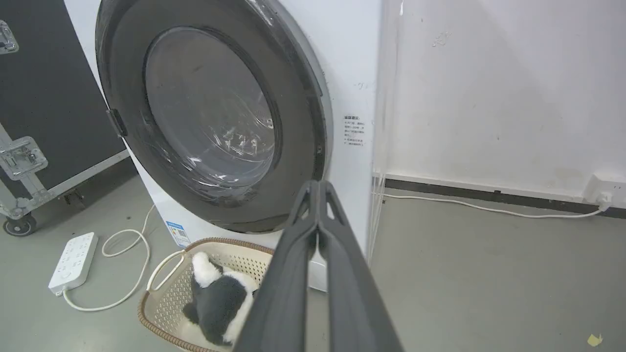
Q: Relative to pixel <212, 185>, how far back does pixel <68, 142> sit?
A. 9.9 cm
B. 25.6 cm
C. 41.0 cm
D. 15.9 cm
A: C.
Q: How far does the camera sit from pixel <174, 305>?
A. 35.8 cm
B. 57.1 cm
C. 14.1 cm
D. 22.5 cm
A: B.
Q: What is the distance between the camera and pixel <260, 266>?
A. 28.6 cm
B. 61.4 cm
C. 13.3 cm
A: B.
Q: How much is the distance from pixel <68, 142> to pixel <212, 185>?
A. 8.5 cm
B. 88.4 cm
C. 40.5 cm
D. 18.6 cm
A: B.
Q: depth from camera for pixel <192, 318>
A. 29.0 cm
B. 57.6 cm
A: B.
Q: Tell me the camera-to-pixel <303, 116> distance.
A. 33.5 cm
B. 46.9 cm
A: A.
